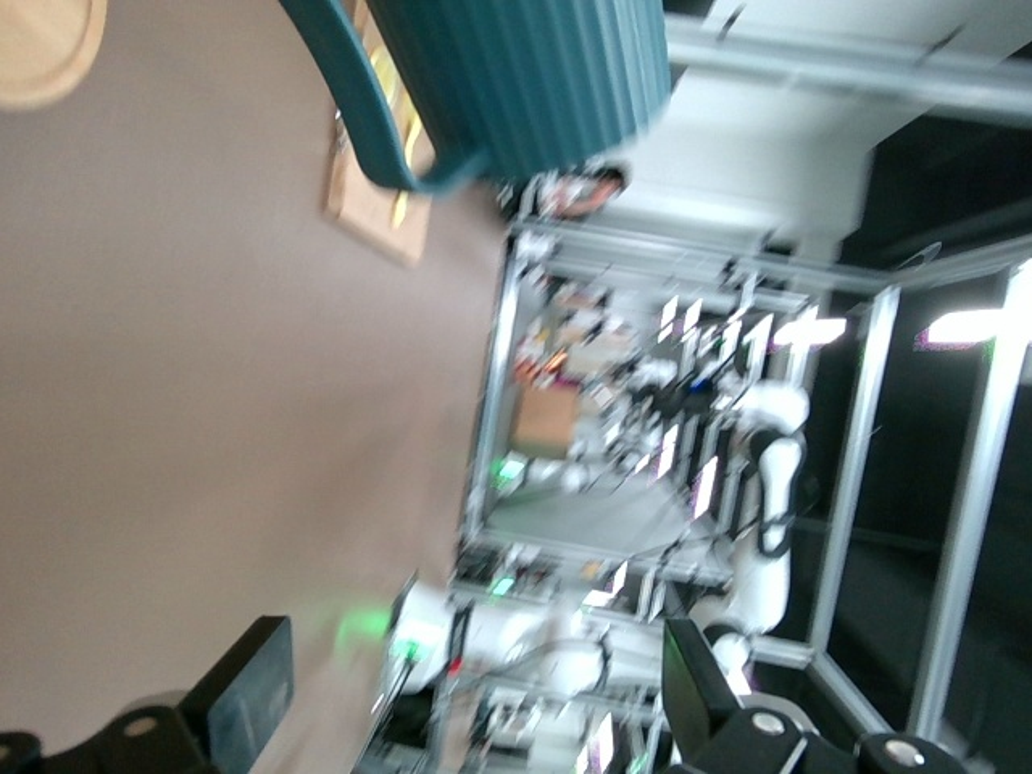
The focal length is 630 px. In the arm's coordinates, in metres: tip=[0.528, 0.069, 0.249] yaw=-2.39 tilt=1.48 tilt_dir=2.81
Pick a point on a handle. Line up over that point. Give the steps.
Handle: pixel (320, 33)
Where the gripper would land: left of the picture
Offset right in the picture ≈ 0.110 m
Offset up in the picture ≈ 0.083 m
Picture right, in the arm's axes = (cos(yaw), sin(yaw)) = (cos(-2.39), sin(-2.39)) = (-0.731, -0.683)
Picture up, in the arm's axes = (-sin(yaw), cos(yaw)) = (0.683, -0.731)
Move = offset right · picture right + offset up · picture up = 0.110 · (-0.731, -0.683) + 0.083 · (0.683, -0.731) = (-0.024, -0.136) m
New position = tip + move = (0.528, 0.069) + (-0.024, -0.136) = (0.504, -0.067) m
Distance to move = √((-0.024)² + (-0.136)²) = 0.138 m
Lined up already (within 0.02 m)? 0.138 ≥ 0.02, so no
